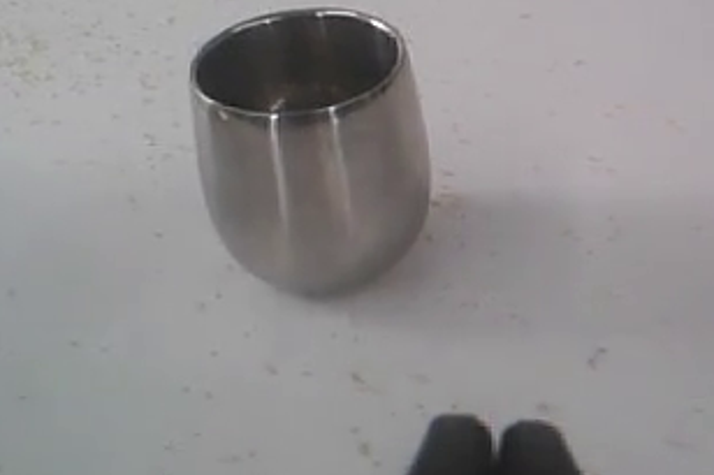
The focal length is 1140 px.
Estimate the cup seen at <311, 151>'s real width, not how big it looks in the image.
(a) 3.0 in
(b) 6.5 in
a
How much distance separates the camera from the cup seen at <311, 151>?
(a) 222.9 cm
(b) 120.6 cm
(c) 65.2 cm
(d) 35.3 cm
d
